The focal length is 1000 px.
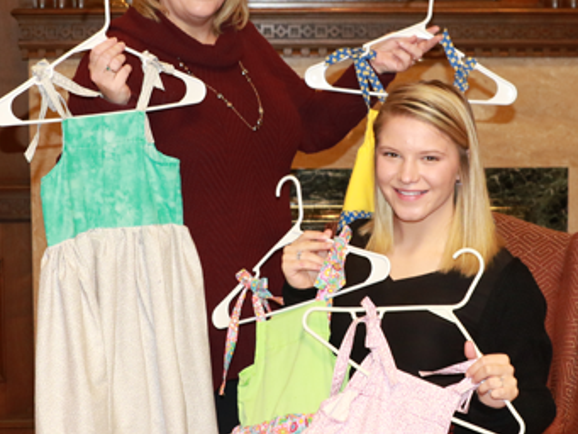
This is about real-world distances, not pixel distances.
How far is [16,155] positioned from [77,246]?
2050 millimetres

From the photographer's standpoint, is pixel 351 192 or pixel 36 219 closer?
pixel 351 192

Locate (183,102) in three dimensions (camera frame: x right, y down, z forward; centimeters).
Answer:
(-21, -23, 200)

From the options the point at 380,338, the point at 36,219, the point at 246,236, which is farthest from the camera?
the point at 36,219

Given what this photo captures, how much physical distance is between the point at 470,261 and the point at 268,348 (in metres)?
0.43

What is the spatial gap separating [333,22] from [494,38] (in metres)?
0.58

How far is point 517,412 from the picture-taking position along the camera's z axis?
5.77 ft

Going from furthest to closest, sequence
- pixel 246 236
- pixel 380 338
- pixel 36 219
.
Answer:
pixel 36 219 → pixel 246 236 → pixel 380 338

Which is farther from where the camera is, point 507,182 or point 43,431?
point 507,182

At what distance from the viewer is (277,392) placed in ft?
6.47

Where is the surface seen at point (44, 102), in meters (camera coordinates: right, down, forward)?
(-0.49, -0.23, 2.01)

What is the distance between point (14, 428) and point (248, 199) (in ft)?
7.28

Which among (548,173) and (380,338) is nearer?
(380,338)

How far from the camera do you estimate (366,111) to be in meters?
2.37

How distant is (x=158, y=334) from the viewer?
6.42 feet

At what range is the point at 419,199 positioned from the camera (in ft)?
6.38

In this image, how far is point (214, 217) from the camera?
2.07m

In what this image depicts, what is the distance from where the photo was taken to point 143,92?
1952 mm

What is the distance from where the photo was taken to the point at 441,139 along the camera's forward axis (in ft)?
6.35

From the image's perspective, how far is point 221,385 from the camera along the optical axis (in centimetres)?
209

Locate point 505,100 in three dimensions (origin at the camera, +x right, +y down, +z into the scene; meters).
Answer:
(0.45, -0.24, 2.09)

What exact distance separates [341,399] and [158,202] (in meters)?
0.55

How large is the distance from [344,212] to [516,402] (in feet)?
1.92
